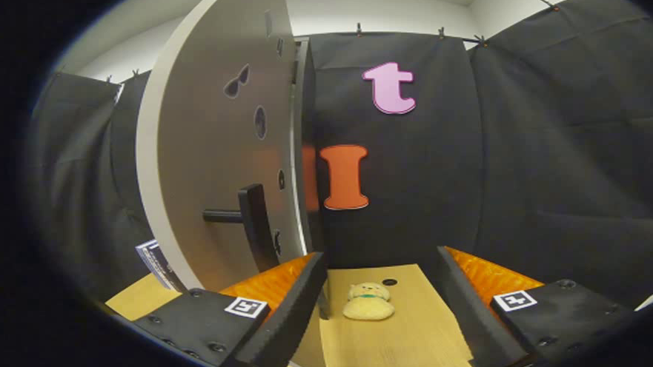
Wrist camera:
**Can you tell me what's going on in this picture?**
A gripper with two orange-padded fingers faces a soft toy on a light wooden surface, beside an open door with a black handle and black curtains carrying a pink and an orange letter.

**How far off is the small yellow plush toy near 368,302 from the light wooden table near 416,340? Answer in a sentence.**
The distance of the light wooden table near 416,340 from the small yellow plush toy near 368,302 is about 0.206 meters.

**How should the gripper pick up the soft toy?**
Close the fingers gently around its body, since it looks soft and easy to squash.

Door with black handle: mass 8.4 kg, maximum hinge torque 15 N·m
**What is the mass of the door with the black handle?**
8.4 kg

**What depth does the camera see the surface at 410,335 at? Answer in a sentence.**
In camera coordinates, the surface at 410,335 has a depth of 0.517 meters.

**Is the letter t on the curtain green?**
No, the letter t is pink.

